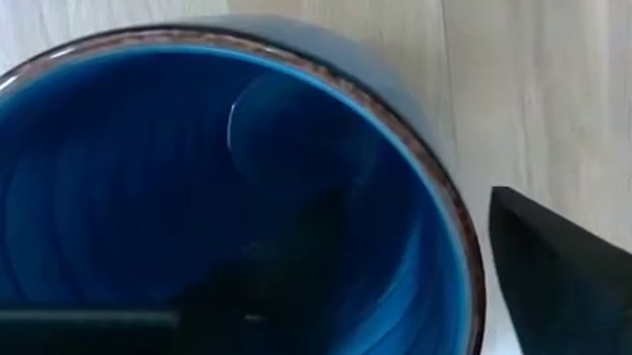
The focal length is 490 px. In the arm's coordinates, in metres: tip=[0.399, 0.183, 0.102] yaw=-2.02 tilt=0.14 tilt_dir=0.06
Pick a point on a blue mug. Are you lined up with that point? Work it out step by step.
Blue mug: at (140, 157)
Where the gripper would land: (420, 112)
Offset right in the image: about -0.071 m
Offset up in the image: about 0.008 m (measured in the arm's xy plane; from this camera angle, the point appears below the landing spot)
Image right, in the arm's axes = (cos(yaw), sin(yaw)) = (cos(-2.02), sin(-2.02)) = (-0.434, -0.901)
Image up, in the arm's axes = (-sin(yaw), cos(yaw)) = (0.901, -0.434)
Move = offset right * image right + offset up * image up = -0.071 * (-0.434, -0.901) + 0.008 * (0.901, -0.434) = (0.038, 0.060) m
Target = tip + move = (0.399, 0.183) + (0.038, 0.060) = (0.437, 0.243) m
Length of the move = sqrt(0.038^2 + 0.060^2) = 0.071 m
Lined up (within 0.02 m)? 0.071 >= 0.02, so no
